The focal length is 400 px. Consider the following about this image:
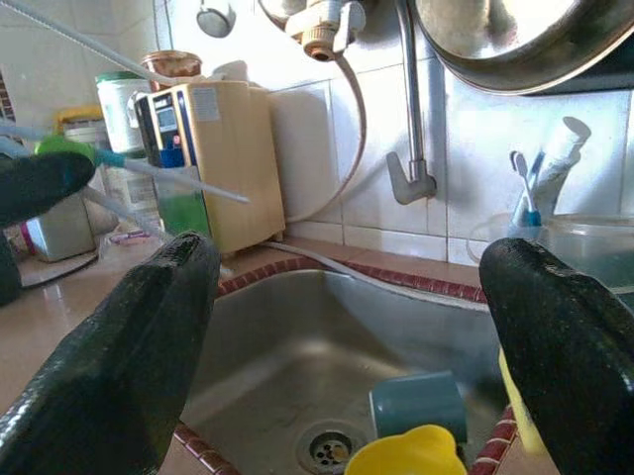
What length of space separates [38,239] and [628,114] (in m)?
0.979

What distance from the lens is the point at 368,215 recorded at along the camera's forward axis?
65.5cm

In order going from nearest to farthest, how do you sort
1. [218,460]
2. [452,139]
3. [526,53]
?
[218,460] < [526,53] < [452,139]

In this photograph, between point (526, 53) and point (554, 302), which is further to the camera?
point (526, 53)

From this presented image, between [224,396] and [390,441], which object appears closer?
[390,441]

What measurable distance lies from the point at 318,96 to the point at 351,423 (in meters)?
0.500

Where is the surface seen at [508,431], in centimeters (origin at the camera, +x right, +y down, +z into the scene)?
(12.8, 13.4, 26.9)

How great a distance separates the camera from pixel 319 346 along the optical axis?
643mm

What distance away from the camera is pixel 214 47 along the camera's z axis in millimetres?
814

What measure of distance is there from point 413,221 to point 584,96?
0.261 m

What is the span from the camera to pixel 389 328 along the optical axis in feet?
1.842

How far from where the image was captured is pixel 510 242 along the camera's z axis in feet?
0.304

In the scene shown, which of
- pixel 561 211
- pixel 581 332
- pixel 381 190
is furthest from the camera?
pixel 381 190

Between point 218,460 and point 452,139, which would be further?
point 452,139

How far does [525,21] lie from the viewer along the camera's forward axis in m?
0.365

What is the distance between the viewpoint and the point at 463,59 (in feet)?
1.412

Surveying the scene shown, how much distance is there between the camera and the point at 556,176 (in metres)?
0.387

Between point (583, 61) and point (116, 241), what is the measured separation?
74.0 centimetres

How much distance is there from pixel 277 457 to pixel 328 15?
0.488m

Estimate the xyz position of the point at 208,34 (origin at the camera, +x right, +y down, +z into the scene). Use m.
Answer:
(-0.220, -0.400, 0.784)

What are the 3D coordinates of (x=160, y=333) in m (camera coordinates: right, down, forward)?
(-0.027, 0.017, 0.067)

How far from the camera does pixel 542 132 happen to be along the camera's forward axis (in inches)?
17.77

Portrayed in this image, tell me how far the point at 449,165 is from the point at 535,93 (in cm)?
13.6
